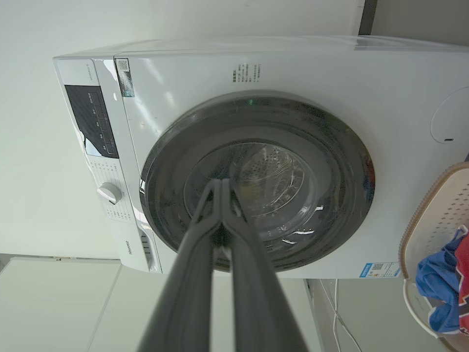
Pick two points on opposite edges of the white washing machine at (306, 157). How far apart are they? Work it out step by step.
Actual span ≈ 81.7 cm
Opposite edges: (85, 157), (465, 157)
Span in the image = 465 - 85 = 380 px
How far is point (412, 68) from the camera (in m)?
0.399
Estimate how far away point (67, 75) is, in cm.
43.7
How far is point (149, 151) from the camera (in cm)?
50.3
